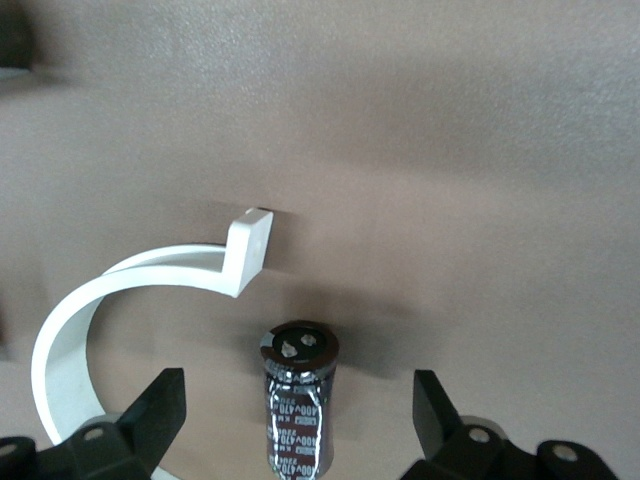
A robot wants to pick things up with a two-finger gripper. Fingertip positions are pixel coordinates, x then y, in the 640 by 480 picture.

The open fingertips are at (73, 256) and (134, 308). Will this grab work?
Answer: Yes

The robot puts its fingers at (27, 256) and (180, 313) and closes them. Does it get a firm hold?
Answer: Yes

